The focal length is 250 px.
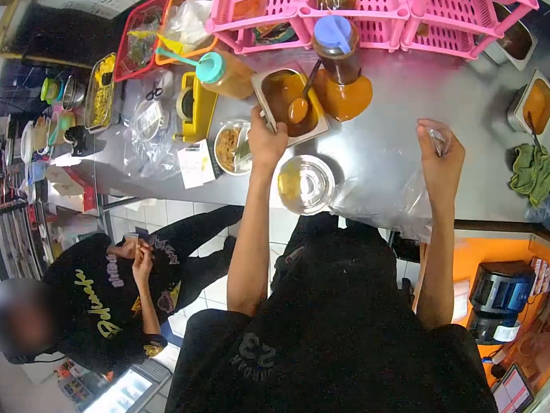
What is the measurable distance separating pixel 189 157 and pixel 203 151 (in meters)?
0.045

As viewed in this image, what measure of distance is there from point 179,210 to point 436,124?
180.7 centimetres

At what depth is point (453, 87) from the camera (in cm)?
49.0

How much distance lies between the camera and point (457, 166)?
0.887ft

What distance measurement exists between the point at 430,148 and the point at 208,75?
39.0cm

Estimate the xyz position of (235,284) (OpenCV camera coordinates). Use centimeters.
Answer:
(-6.6, 12.4, 37.7)

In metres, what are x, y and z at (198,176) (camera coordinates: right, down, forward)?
(-0.200, -0.077, 0.616)

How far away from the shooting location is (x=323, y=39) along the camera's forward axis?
12.27 inches

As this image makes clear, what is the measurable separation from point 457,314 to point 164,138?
3.221 ft

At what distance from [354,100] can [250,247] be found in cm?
39.7

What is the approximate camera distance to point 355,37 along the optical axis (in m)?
0.318

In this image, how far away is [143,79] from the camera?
61.9cm

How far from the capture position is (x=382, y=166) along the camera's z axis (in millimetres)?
819

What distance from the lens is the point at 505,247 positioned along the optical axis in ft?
1.388

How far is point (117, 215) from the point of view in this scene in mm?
2124

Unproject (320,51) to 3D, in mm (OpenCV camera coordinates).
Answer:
(68, -260, 345)

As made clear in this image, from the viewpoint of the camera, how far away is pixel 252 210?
0.397 metres
